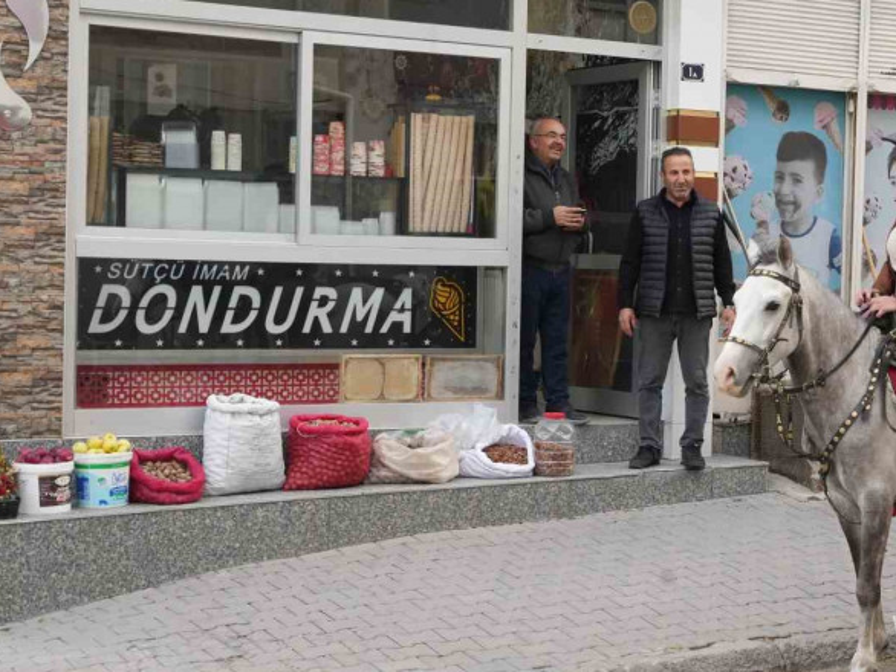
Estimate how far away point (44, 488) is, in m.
8.438
